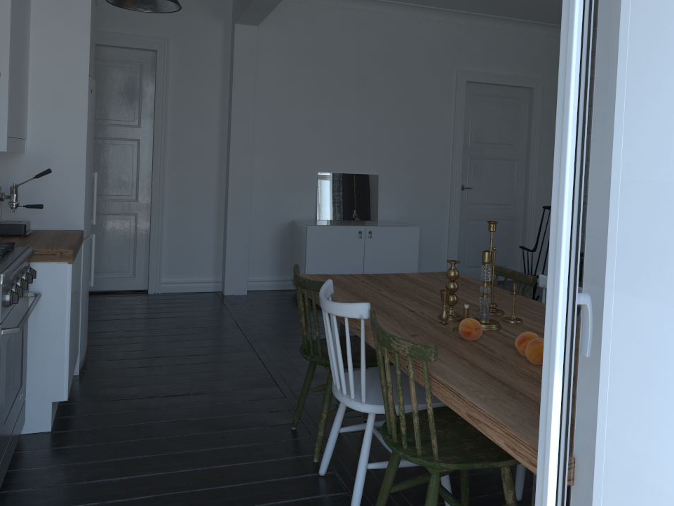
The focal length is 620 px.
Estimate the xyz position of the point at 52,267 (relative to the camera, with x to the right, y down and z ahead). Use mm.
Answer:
(-1353, 67, 2980)

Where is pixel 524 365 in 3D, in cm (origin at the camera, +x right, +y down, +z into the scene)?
(61, 37, 207)

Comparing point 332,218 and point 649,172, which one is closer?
point 332,218

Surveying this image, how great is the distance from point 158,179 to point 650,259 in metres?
12.8

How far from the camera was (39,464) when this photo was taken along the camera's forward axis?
278cm

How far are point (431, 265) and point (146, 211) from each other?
125 inches

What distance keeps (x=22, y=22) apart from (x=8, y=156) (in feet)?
2.56

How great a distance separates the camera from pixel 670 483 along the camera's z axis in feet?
45.5

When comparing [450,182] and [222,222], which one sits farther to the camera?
[450,182]

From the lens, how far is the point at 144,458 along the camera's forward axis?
113 inches

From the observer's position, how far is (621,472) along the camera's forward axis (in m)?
13.9

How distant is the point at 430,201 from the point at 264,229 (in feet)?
6.30

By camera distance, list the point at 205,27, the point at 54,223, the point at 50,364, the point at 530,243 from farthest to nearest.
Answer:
the point at 530,243
the point at 205,27
the point at 54,223
the point at 50,364

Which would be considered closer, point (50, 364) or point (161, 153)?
point (50, 364)

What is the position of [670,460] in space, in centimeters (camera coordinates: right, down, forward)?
(730, 450, 1402)

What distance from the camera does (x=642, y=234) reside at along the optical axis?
48.7 feet

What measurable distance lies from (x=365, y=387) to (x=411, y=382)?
1.59ft

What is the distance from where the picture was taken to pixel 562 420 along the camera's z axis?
7253mm

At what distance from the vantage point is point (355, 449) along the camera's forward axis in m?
3.04

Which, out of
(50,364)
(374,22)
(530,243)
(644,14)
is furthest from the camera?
(644,14)

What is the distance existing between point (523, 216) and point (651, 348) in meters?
9.11

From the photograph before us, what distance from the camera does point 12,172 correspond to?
3555 millimetres

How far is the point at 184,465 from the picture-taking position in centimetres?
283
